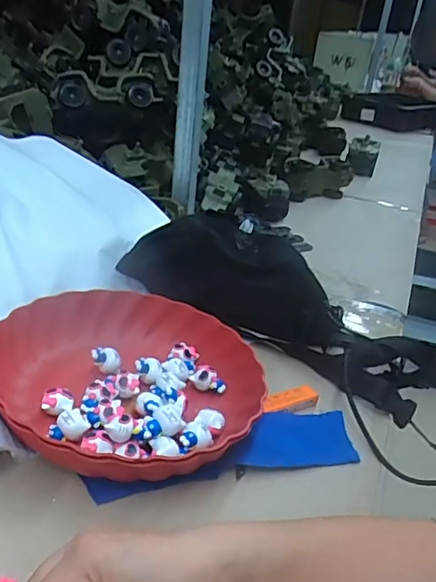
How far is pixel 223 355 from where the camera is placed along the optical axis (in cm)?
55.0

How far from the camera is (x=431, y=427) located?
188.1 cm

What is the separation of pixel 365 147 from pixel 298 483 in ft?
4.291

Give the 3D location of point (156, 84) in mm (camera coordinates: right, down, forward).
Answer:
(-115, -378, 1048)

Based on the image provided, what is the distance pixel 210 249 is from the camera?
633mm

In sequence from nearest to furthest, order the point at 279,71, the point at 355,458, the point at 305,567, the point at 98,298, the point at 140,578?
the point at 140,578, the point at 305,567, the point at 355,458, the point at 98,298, the point at 279,71

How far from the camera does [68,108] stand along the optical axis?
94.6 cm

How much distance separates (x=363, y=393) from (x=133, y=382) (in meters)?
0.245

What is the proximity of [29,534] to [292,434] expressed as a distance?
24.6cm

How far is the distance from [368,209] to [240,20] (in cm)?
67.7

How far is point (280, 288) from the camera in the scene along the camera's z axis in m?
0.636

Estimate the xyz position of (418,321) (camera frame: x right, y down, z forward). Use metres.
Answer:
(0.817, 0.131, 2.235)

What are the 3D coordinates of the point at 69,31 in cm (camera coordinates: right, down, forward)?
(-28.1, -48.4, 107.0)

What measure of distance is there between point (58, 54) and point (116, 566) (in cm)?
96.0

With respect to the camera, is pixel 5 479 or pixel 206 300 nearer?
pixel 5 479

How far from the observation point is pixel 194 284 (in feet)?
2.222

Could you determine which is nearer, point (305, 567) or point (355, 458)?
point (305, 567)

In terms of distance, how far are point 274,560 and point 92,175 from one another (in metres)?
0.634

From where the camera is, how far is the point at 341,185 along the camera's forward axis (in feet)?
4.290

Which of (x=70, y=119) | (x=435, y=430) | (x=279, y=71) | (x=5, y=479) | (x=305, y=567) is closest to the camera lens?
(x=305, y=567)

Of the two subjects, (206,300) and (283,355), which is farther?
(206,300)

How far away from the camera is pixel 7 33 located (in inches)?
43.12

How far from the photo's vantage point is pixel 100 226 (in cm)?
70.8
